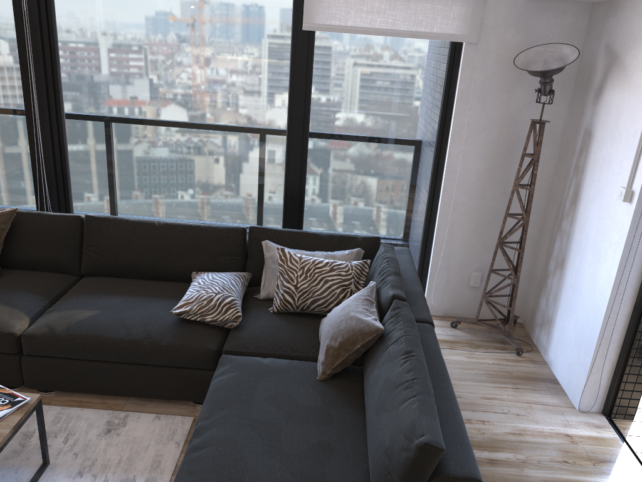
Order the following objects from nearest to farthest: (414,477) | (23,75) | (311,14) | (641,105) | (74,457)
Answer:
(414,477), (74,457), (641,105), (311,14), (23,75)

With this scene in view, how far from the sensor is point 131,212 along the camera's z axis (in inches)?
149

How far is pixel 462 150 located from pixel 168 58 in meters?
1.91

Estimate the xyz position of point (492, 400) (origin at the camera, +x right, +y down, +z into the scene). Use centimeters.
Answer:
(93, 82, 300)

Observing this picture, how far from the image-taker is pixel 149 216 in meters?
3.80

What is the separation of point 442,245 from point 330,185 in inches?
33.6

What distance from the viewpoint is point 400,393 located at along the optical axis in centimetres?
192

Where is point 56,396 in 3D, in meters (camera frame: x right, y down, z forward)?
(-1.32, 0.73, 2.77)

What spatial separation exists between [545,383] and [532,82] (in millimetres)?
1771

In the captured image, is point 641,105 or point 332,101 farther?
point 332,101

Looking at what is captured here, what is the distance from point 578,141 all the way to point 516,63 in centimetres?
60

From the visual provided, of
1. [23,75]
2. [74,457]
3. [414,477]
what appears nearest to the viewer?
[414,477]

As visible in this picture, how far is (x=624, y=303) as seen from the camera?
108 inches

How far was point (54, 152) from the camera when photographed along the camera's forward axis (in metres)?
3.62

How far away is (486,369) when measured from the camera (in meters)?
3.29

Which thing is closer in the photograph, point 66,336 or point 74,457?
point 74,457

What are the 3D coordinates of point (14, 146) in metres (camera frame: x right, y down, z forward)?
(-2.02, -0.68, 3.66)

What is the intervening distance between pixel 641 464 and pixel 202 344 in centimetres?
217

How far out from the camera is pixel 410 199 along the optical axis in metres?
3.70

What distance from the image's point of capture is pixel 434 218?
3701 mm

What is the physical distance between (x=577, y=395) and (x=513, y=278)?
2.53 ft

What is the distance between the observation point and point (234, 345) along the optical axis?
105 inches

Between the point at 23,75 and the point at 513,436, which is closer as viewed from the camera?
the point at 513,436
